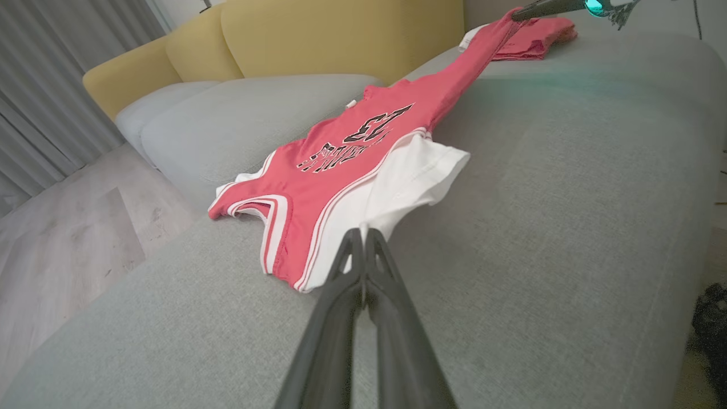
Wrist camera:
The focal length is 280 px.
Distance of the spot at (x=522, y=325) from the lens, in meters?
0.177 m

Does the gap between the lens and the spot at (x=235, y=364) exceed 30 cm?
no

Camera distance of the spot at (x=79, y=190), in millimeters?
2048 mm

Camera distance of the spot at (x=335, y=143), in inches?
16.1 in

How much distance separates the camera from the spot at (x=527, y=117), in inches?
13.0 in

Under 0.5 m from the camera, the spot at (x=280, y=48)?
no

